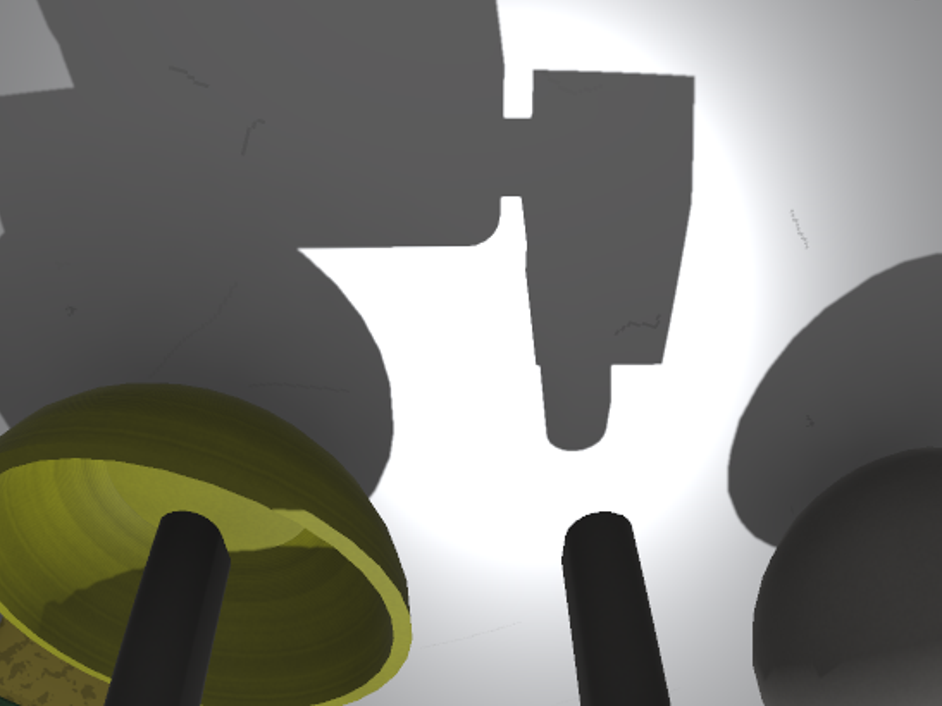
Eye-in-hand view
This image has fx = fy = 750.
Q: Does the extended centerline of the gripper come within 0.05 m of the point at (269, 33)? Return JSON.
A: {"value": false}
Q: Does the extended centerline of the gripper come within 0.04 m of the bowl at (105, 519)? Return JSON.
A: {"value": false}
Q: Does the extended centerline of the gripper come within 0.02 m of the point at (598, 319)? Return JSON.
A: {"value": false}
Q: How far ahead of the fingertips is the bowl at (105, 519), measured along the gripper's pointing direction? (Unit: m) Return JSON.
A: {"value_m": 0.013}
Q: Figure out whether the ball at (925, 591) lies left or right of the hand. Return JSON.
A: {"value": "right"}
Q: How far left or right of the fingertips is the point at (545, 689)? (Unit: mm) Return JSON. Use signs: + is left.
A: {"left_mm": -36}
